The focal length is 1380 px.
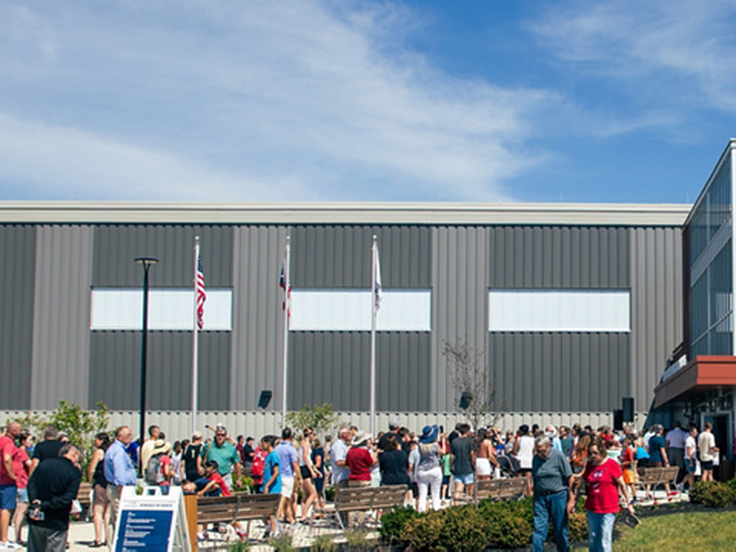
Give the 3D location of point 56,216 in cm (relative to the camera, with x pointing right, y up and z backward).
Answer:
(-909, 177, -4302)

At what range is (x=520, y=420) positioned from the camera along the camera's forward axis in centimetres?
3982

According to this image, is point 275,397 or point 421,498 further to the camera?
point 275,397

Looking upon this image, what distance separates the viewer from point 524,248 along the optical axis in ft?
134

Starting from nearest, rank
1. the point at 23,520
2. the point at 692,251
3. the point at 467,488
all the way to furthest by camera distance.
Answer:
the point at 23,520
the point at 467,488
the point at 692,251

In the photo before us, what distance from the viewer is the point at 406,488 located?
19310mm

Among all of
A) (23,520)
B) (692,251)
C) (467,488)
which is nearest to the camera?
(23,520)

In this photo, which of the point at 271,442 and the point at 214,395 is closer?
the point at 271,442

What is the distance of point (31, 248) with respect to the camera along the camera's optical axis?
141 feet

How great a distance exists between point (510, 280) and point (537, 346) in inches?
85.2

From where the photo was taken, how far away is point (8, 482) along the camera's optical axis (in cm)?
1685

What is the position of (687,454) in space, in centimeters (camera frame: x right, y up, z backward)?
(620, -349, -2644)

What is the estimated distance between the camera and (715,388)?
1204 inches

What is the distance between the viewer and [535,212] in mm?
41020

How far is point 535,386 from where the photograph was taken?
3975 cm

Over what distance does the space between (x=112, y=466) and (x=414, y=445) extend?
22.7 ft

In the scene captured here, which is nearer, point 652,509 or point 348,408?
point 652,509

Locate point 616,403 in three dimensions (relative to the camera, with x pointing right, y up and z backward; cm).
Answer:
(718, -371, -3964)

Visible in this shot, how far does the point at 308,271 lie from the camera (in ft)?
136

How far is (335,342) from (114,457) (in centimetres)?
2370

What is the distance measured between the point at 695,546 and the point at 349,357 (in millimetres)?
25123

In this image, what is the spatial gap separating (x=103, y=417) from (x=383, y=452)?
66.1ft

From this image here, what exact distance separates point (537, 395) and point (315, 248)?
25.7 ft
